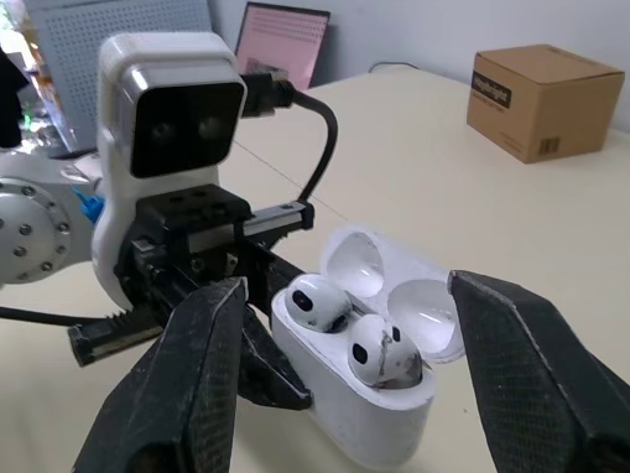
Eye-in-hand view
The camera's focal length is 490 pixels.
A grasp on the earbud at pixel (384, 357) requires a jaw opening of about 0.017 m.
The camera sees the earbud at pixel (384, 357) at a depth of 0.113 m.
